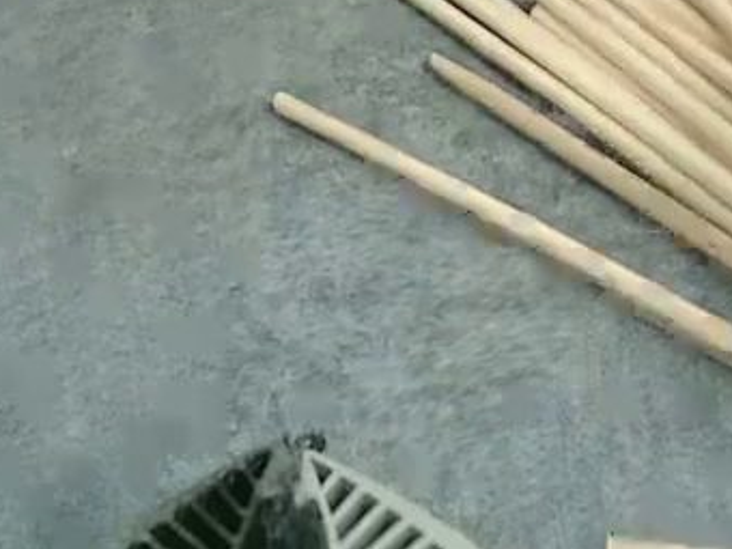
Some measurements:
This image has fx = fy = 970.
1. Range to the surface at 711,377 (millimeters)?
The camera is 214 mm from the surface at 711,377.
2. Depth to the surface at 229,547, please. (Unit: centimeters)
It's roughly 11.0 cm from the lens.
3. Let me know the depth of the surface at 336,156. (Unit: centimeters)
About 27.5 cm.
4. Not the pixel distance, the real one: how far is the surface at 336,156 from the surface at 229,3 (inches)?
Approximately 3.5 in.
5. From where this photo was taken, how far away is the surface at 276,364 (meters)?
The camera is 0.232 m from the surface at 276,364.
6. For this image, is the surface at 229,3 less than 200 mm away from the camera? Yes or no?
no
